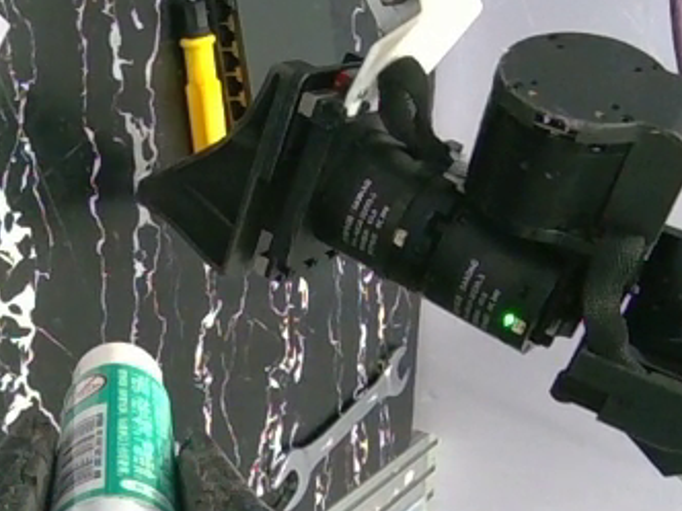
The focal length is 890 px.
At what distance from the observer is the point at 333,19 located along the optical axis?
25.55 inches

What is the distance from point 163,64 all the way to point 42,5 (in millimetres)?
95

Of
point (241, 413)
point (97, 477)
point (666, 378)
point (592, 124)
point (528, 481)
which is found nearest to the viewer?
point (97, 477)

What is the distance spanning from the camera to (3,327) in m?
0.402

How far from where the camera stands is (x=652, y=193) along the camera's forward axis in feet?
1.091

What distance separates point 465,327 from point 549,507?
0.191 metres

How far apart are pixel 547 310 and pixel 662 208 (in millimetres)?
59

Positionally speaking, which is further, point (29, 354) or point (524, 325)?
point (29, 354)

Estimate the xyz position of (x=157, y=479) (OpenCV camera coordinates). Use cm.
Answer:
(-2.6, 3.1, 12.1)

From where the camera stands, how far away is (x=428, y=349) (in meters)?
0.884

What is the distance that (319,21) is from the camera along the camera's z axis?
1.910 feet

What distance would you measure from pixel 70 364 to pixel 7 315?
56 mm

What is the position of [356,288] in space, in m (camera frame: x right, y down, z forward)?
(0.009, 0.027, 0.739)

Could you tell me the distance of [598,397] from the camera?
35.8 centimetres

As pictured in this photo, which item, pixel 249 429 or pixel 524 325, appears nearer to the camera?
pixel 524 325

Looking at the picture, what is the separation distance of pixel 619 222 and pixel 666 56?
47.9cm

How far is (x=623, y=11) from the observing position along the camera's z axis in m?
0.787

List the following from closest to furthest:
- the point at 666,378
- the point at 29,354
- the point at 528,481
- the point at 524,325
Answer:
1. the point at 666,378
2. the point at 524,325
3. the point at 29,354
4. the point at 528,481

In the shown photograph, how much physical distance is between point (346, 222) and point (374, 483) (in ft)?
1.596

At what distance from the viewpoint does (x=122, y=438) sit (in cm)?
12.8

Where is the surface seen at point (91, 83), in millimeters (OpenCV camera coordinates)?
(-125, -87, 439)

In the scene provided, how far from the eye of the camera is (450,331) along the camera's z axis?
2.867 feet
